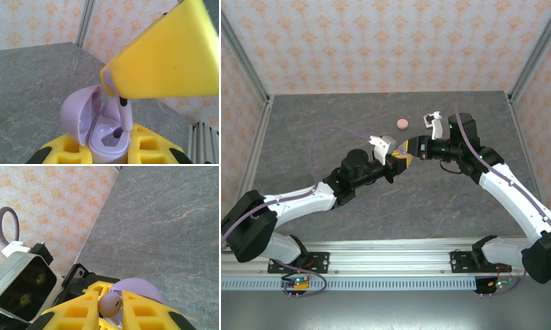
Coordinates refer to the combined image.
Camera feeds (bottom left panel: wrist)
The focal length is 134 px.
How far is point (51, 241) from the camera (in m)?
0.701
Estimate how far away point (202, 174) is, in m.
0.376
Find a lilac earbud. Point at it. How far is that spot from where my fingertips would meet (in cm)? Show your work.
Where the fingertips would meet: at (111, 297), depth: about 9.3 cm
Lilac earbud: at (110, 304), depth: about 8.2 cm
Forward = object depth - fingertip depth = 8.2 - 9.3 = -1.1 cm
Right of the fingertips: about -0.1 cm
Down from the fingertips: about 0.0 cm
Total distance = sqrt(forward^2 + right^2 + down^2) = sqrt((-1.1)^2 + (-0.1)^2 + 0.0^2) = 1.1 cm
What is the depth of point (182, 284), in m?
0.309
